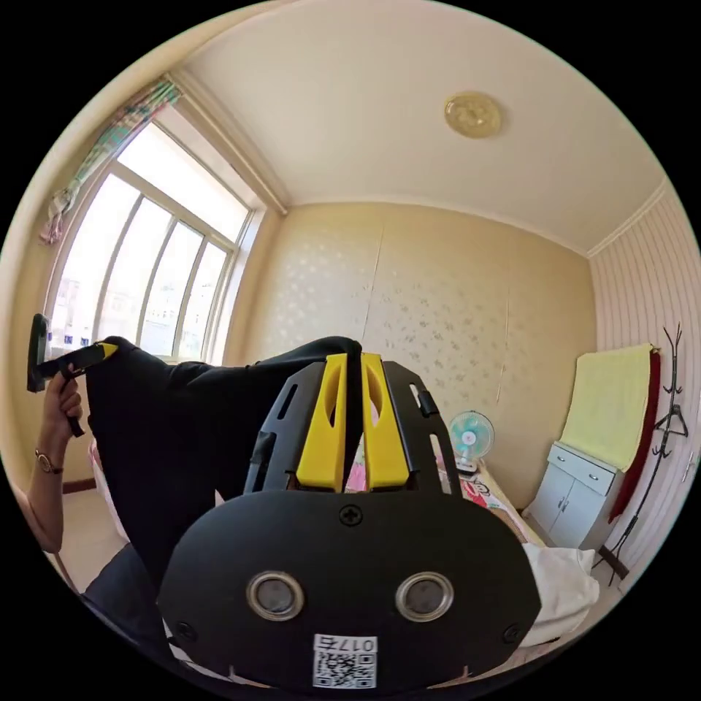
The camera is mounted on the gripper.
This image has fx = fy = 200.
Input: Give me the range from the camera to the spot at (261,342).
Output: Roughly 2.16 m from the viewpoint.
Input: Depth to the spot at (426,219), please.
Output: Around 1.83 m.
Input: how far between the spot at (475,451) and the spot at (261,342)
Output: About 2.29 m.
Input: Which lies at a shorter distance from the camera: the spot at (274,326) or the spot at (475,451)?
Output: The spot at (475,451), it seems.
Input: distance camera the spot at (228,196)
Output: Around 1.63 m.
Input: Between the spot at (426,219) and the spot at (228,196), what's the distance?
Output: Roughly 2.23 m in a straight line.
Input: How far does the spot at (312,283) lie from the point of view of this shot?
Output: The spot at (312,283) sits about 2.05 m away.
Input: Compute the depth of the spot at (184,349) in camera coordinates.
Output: Roughly 1.61 m from the viewpoint.
